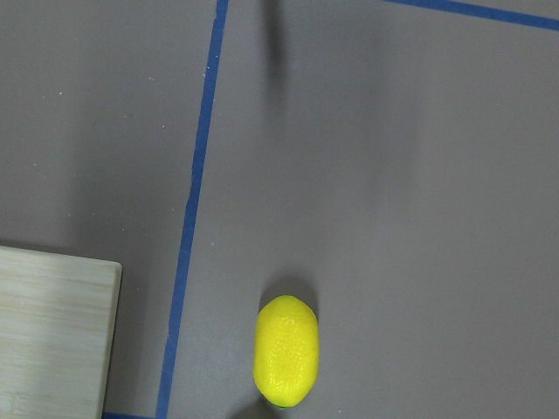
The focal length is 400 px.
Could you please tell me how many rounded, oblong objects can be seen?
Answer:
There is one rounded, oblong object.
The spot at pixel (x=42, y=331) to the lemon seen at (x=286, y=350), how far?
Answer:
distance from the spot at pixel (x=42, y=331) to the lemon seen at (x=286, y=350) is roughly 7.9 inches
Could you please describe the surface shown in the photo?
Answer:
It is a flat, plain grey surface marked with blue lines.
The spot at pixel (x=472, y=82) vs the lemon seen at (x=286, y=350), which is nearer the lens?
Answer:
Comparing the spot at pixel (x=472, y=82) with the lemon seen at (x=286, y=350), the nearer to the camera is the lemon seen at (x=286, y=350).
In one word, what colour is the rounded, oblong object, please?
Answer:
Yellow
